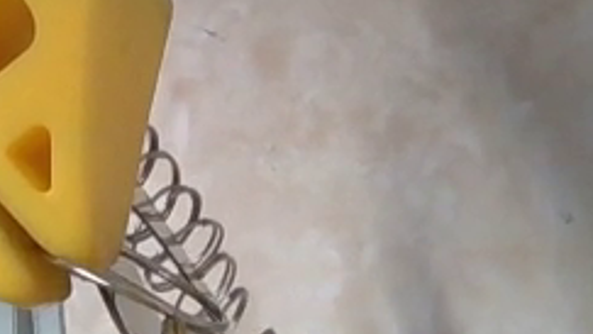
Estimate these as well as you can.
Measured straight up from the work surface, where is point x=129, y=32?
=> 22.5 centimeters
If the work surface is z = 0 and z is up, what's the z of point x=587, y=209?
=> 0.0 centimeters
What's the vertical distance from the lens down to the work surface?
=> 29.6 centimeters
